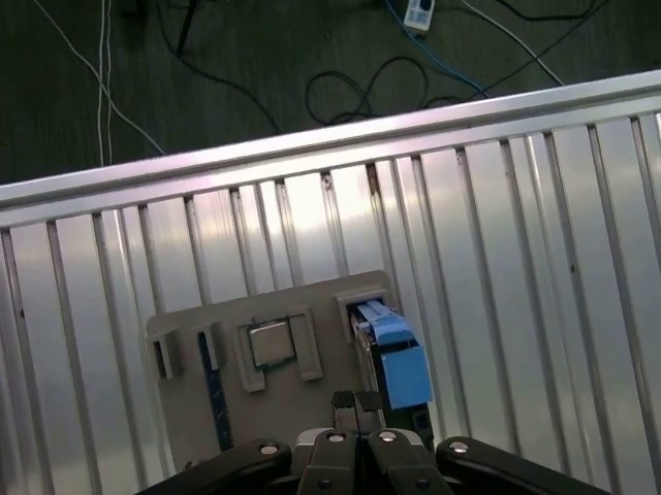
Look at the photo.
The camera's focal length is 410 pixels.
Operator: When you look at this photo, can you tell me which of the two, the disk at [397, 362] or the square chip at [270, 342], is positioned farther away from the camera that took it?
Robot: The square chip.
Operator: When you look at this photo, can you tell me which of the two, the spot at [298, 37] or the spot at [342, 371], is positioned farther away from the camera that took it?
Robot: The spot at [298, 37].
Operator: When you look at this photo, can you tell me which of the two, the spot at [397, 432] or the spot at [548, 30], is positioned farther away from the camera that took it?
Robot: The spot at [548, 30].
